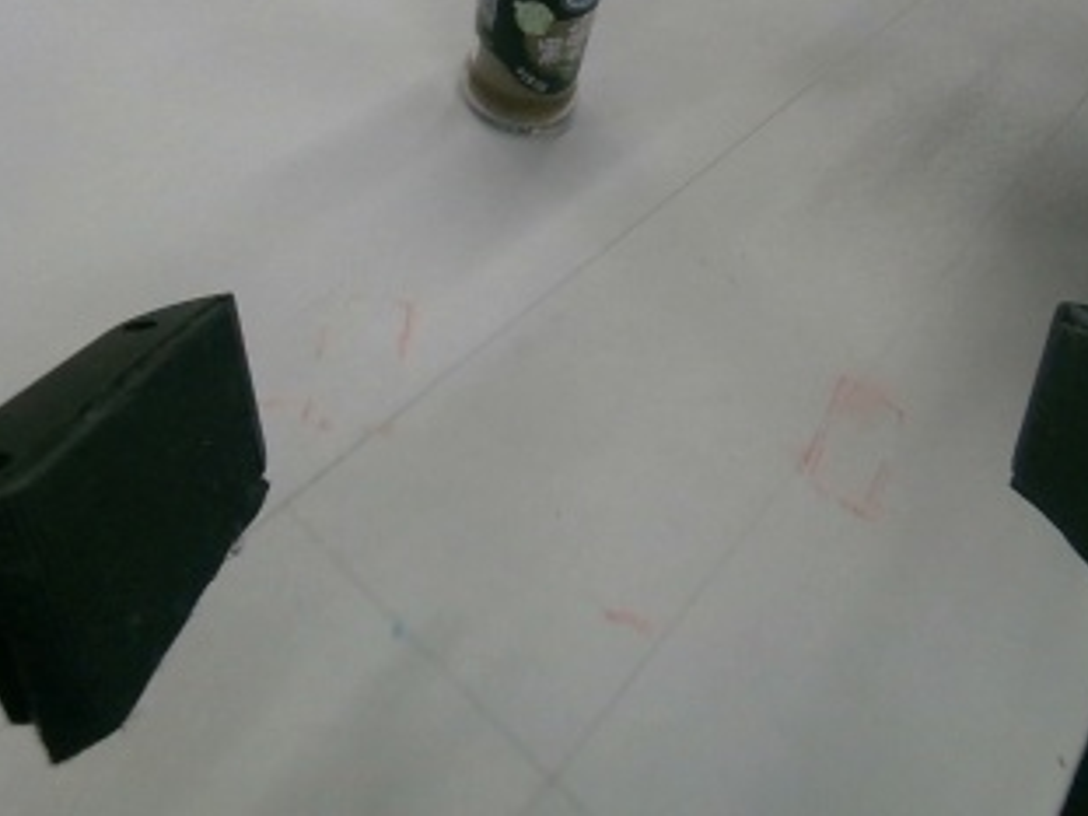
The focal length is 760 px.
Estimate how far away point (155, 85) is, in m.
0.239
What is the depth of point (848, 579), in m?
0.216
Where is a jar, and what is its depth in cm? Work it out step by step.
Pixel: (533, 57)
Edge pixels: (477, 41), (580, 57)
Size in pixels = sqrt((580 - 477)^2 + (57 - 41)^2) = 104 px
Physical size: about 3.4 cm
Distance from the camera = focal length * physical size / size in pixels = 760 * 3.4 / 104 = 24.8 cm
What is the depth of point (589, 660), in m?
0.188
